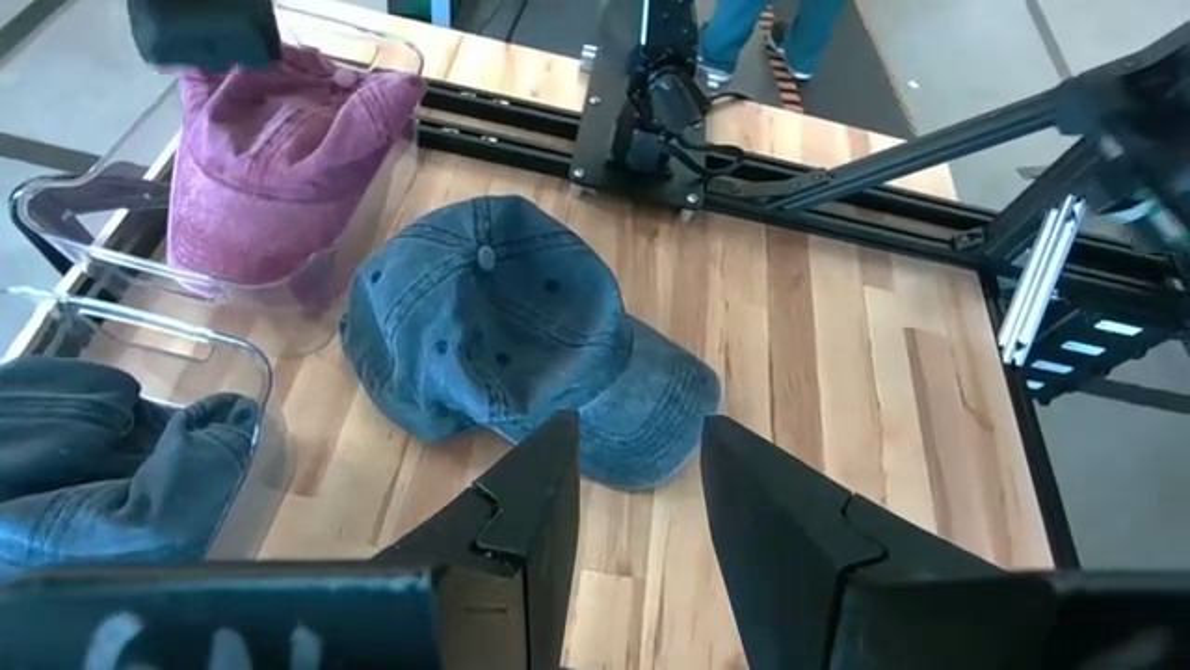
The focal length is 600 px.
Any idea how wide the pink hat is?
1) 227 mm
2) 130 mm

2)

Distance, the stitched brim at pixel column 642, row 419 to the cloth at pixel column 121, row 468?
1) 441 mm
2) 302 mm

2)

